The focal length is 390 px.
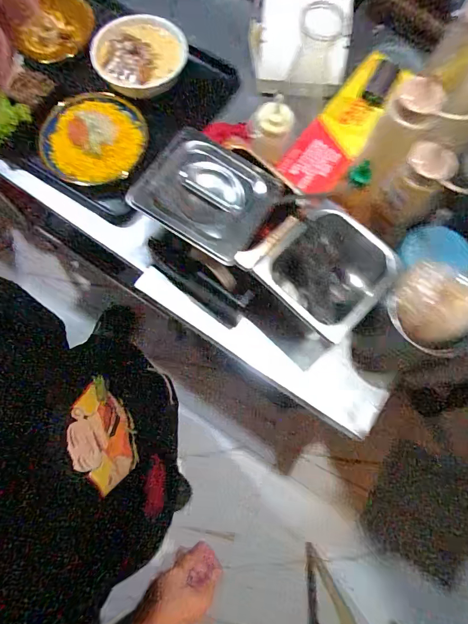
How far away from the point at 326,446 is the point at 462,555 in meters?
0.51

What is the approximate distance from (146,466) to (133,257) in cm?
37.8

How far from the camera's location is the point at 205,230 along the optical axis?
0.57 metres

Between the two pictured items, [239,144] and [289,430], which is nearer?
[239,144]

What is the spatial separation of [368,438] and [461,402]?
0.33 metres

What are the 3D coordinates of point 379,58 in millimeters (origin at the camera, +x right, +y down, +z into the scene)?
(267, -465, 710)

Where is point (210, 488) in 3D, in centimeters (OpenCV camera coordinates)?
(-8.7, 65.2, 142.9)

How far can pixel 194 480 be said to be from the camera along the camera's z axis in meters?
1.43

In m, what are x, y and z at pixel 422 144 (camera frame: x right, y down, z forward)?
(0.256, -0.227, 0.527)

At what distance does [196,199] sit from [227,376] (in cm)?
93.9

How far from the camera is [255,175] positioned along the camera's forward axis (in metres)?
0.60

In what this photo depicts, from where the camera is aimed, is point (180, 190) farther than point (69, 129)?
No

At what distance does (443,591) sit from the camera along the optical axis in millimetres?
1210

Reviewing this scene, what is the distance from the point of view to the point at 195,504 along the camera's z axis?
141.9cm

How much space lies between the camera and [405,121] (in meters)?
0.52

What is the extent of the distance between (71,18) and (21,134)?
13.13 inches

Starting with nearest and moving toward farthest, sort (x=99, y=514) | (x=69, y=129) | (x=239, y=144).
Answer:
(x=99, y=514), (x=239, y=144), (x=69, y=129)

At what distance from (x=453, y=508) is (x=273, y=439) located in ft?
2.03

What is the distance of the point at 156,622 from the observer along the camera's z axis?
464 millimetres

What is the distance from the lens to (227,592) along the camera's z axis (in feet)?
4.36

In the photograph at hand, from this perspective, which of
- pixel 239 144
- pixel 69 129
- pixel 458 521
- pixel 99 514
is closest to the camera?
pixel 99 514

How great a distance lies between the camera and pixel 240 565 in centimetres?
136.0

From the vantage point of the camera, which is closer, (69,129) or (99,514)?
(99,514)
